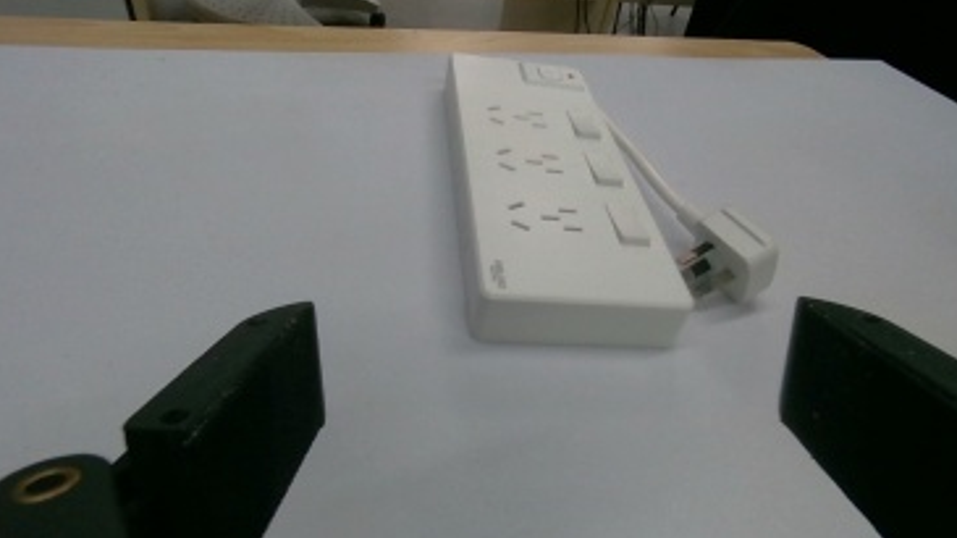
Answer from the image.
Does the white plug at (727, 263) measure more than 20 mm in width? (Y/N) Y
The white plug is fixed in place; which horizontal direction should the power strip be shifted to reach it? Right
